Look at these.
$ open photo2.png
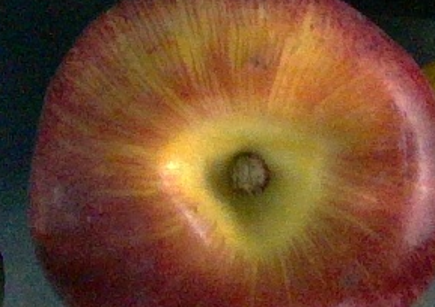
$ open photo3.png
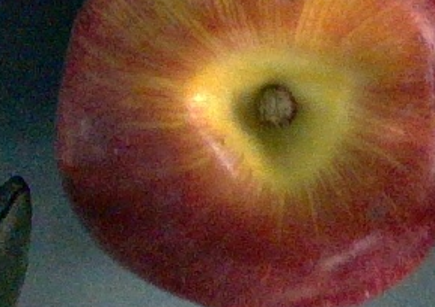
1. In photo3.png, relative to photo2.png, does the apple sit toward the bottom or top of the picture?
Top
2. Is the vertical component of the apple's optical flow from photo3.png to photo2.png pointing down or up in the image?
Down
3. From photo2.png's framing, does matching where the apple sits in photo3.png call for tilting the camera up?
No
